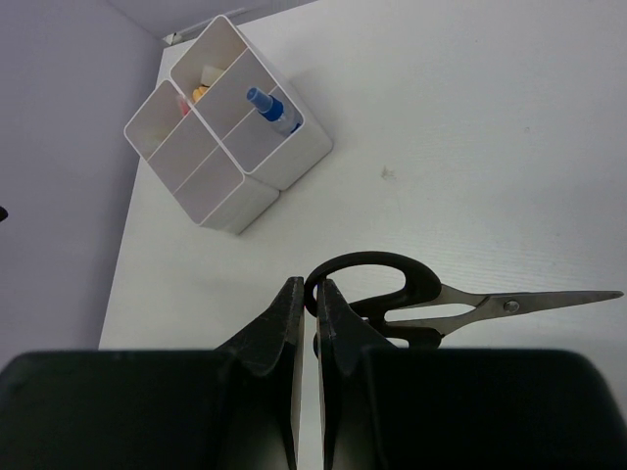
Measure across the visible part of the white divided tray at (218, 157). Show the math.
Physical span ~ 18.8 cm
Opposite edges: (170, 74), (277, 193)
Span in the image = sqrt((277 - 170)**2 + (193 - 74)**2) = 160 px
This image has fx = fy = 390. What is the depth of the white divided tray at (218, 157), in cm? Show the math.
Depth = focal length * physical span / span in the image = 390 * 18.8 / 160 = 45.8 cm
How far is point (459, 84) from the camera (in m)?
0.402
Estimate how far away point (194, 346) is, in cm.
53.3
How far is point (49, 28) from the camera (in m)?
0.590
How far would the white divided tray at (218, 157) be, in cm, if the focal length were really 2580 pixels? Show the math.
Depth = focal length * physical span / span in the image = 2580 * 18.8 / 160 = 303.1 cm
